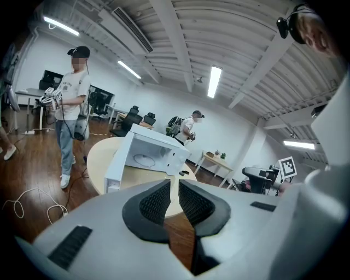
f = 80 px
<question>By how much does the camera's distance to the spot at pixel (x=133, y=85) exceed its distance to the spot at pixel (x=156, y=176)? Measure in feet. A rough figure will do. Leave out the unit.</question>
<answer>11</answer>
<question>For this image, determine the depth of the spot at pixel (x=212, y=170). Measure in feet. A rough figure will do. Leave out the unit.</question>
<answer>10</answer>
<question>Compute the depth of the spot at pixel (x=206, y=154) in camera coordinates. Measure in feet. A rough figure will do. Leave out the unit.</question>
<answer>8</answer>
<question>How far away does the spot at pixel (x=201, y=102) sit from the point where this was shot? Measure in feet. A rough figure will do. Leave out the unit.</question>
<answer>10</answer>
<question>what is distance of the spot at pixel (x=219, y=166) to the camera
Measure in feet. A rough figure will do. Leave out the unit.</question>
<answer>10</answer>
